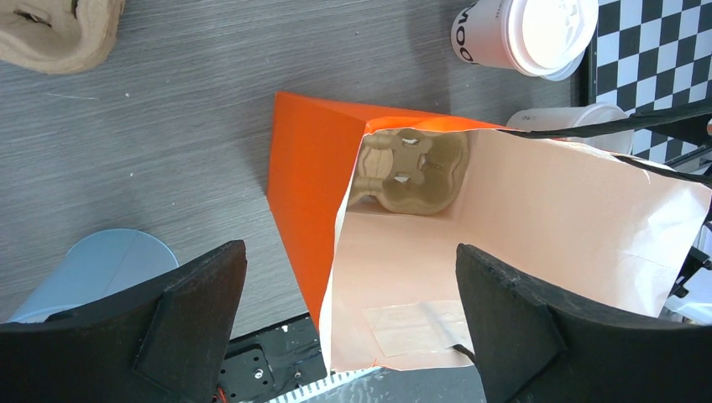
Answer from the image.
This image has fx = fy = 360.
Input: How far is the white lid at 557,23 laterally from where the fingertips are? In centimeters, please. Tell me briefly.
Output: About 17.6 centimeters to the right, I think.
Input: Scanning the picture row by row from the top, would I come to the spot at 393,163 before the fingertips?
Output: Yes.
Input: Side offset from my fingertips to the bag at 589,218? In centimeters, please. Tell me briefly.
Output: It comes to 16.8 centimeters to the right.
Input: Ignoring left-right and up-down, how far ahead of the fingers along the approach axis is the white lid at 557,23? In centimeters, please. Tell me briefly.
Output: Around 23.5 centimeters forward.
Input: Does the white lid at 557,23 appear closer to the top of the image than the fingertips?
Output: Yes.
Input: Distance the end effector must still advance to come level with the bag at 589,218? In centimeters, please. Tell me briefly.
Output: The bag at 589,218 is 7.3 centimeters ahead.
